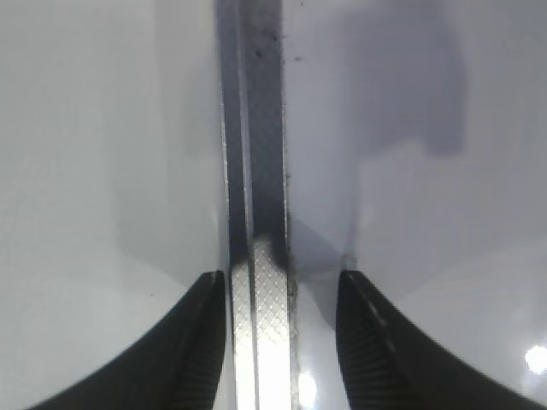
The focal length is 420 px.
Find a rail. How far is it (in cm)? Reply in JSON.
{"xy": [260, 342], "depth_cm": 12.0}
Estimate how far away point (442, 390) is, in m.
0.065
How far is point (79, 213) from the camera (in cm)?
10.5
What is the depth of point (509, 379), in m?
0.124
